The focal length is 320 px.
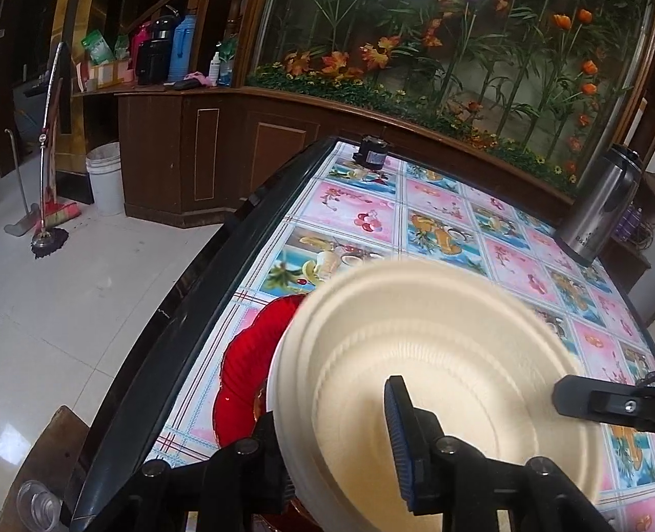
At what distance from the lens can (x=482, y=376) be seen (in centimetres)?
14.6

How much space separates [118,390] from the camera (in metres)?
0.191

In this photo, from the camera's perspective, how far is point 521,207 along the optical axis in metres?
0.720

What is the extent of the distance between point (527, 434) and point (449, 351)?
6.4 centimetres

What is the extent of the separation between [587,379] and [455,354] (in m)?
0.072

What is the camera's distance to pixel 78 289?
109.9cm

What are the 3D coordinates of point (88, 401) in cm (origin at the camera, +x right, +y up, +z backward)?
(-82.5, -42.2, -76.5)

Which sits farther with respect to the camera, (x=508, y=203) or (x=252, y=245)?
(x=508, y=203)

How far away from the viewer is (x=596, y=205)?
50.9cm

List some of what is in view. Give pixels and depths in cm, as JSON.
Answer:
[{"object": "cream moulded-fibre bowl", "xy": [431, 377], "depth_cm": 14.5}]

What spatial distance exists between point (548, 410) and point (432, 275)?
9.5 centimetres

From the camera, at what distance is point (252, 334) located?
19.9cm

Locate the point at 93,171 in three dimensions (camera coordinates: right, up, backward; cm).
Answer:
(-132.5, 57.3, -136.4)

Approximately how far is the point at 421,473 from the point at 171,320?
0.238 m

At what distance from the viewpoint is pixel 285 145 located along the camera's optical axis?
4.532 feet

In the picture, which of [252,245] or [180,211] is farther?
[180,211]

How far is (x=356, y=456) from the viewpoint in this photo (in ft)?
0.363

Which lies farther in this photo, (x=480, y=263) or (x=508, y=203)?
(x=508, y=203)
